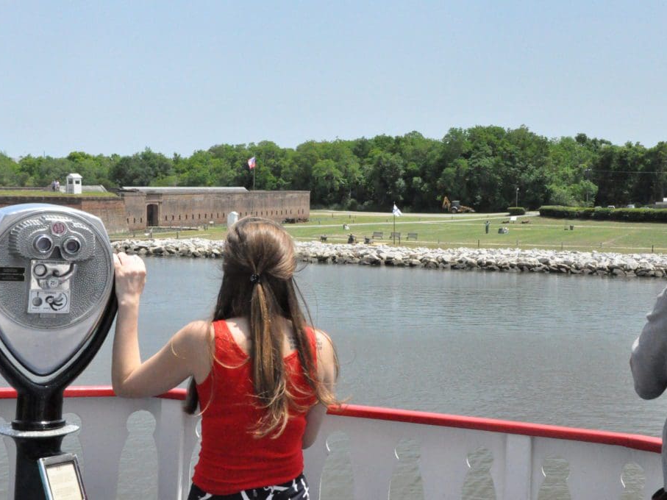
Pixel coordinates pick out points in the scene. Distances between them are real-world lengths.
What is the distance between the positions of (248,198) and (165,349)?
7706cm

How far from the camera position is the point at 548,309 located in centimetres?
3000

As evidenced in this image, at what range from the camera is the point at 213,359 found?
222 cm

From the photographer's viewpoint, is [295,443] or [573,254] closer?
[295,443]

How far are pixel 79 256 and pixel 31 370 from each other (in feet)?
1.10

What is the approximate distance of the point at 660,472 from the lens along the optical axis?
2.83 meters

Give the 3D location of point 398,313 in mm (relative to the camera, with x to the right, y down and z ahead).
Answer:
(2065, 2007, 28257)

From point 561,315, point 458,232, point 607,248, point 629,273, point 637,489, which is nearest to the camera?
point 637,489

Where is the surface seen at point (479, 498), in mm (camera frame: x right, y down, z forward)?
(1533, 2608, 9372)

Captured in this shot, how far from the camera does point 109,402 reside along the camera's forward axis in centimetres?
319

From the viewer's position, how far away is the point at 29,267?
2.47m

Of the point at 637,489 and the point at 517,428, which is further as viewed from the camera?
the point at 637,489

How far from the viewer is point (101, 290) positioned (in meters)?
2.53

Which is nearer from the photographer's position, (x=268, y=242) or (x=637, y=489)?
(x=268, y=242)

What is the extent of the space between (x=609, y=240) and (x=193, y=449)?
184 feet

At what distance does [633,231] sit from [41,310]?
63.7 metres

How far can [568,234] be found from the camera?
6077 centimetres

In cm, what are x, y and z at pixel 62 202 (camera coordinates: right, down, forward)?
(-1795, -315, 5970)

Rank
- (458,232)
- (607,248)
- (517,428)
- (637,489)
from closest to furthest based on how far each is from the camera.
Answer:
(517,428), (637,489), (607,248), (458,232)

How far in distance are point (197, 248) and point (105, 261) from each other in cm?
5289

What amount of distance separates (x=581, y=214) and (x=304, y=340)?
74677mm

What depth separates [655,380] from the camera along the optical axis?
2191 millimetres

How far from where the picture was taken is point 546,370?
19287 millimetres
